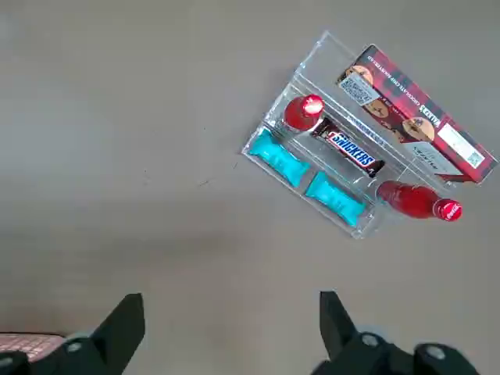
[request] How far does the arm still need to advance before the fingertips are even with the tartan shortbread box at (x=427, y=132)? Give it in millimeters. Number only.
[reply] 257
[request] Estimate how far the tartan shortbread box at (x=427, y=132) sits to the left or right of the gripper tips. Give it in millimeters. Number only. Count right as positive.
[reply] 242
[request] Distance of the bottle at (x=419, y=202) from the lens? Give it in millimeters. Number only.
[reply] 436
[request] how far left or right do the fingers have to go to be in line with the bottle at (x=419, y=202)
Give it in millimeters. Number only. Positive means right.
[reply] 251
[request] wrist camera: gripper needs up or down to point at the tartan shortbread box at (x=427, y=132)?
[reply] up
